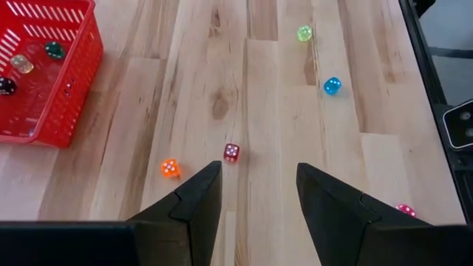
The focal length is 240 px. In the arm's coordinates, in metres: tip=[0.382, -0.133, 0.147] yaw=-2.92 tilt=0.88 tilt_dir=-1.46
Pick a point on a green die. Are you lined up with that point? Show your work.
Green die: at (304, 33)
Where the gripper would land if lowered straight down: (232, 224)
Gap right in the image ≈ 0.087 m
Gap up in the image ≈ 0.226 m
Image right, in the arm's axes = (cos(yaw), sin(yaw)) = (cos(-2.92), sin(-2.92)) = (-0.976, -0.220)
Image up, in the arm's axes = (-sin(yaw), cos(yaw)) = (0.220, -0.976)
Move = gap right * image right + gap up * image up = 0.087 * (-0.976, -0.220) + 0.226 * (0.220, -0.976) = (-0.035, -0.240) m
New position = tip + move = (0.382, -0.133) + (-0.035, -0.240) = (0.347, -0.373) m
Distance to move = sqrt((-0.035)^2 + (-0.240)^2) = 0.243 m
Lined up (within 0.02 m)? 0.243 >= 0.02, so no
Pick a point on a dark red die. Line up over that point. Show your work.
Dark red die: at (230, 152)
Where the gripper would land if lowered straight down: (232, 224)
Gap right in the image ≈ -0.004 m
Gap up in the image ≈ 0.063 m
Image right, in the arm's axes = (cos(yaw), sin(yaw)) = (cos(-2.92), sin(-2.92)) = (-0.976, -0.220)
Image up, in the arm's axes = (-sin(yaw), cos(yaw)) = (0.220, -0.976)
Move = gap right * image right + gap up * image up = -0.004 * (-0.976, -0.220) + 0.063 * (0.220, -0.976) = (0.018, -0.061) m
New position = tip + move = (0.382, -0.133) + (0.018, -0.061) = (0.400, -0.194) m
Distance to move = sqrt(0.018^2 + (-0.061)^2) = 0.064 m
Lined up before moving (within 0.02 m)? 0.064 >= 0.02, so no
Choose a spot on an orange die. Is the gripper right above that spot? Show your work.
Orange die: at (170, 169)
Where the gripper would land if lowered straight down: (232, 224)
Gap right in the image ≈ -0.060 m
Gap up in the image ≈ 0.045 m
Image right, in the arm's axes = (cos(yaw), sin(yaw)) = (cos(-2.92), sin(-2.92)) = (-0.976, -0.220)
Image up, in the arm's axes = (-sin(yaw), cos(yaw)) = (0.220, -0.976)
Move = gap right * image right + gap up * image up = -0.060 * (-0.976, -0.220) + 0.045 * (0.220, -0.976) = (0.068, -0.031) m
New position = tip + move = (0.382, -0.133) + (0.068, -0.031) = (0.450, -0.164) m
Distance to move = sqrt(0.068^2 + (-0.031)^2) = 0.075 m
Lined up (within 0.02 m)? 0.075 >= 0.02, so no
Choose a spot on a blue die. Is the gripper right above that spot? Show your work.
Blue die: at (332, 86)
Where the gripper would land if lowered straight down: (232, 224)
Gap right in the image ≈ 0.110 m
Gap up in the image ≈ 0.145 m
Image right, in the arm's axes = (cos(yaw), sin(yaw)) = (cos(-2.92), sin(-2.92)) = (-0.976, -0.220)
Image up, in the arm's axes = (-sin(yaw), cos(yaw)) = (0.220, -0.976)
Move = gap right * image right + gap up * image up = 0.110 * (-0.976, -0.220) + 0.145 * (0.220, -0.976) = (-0.075, -0.166) m
New position = tip + move = (0.382, -0.133) + (-0.075, -0.166) = (0.307, -0.299) m
Distance to move = sqrt((-0.075)^2 + (-0.166)^2) = 0.182 m
Lined up (within 0.02 m)? 0.182 >= 0.02, so no
